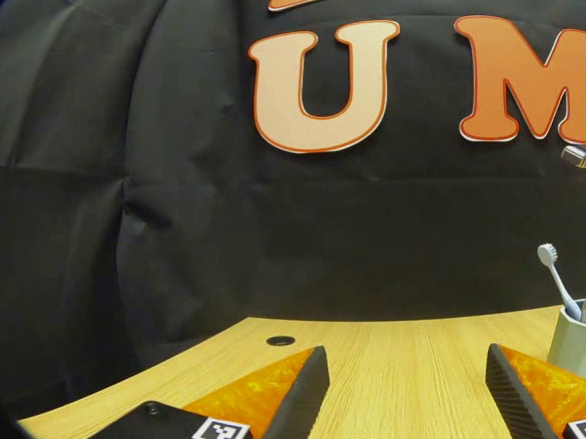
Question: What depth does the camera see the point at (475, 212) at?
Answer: 57.6 centimetres.

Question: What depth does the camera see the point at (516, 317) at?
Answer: 52.8 centimetres.

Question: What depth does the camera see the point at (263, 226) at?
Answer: 72.4 centimetres.

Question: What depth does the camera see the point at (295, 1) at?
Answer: 63.9 centimetres.

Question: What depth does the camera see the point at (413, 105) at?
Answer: 58.5 centimetres.

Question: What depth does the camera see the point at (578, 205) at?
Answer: 49.4 centimetres.

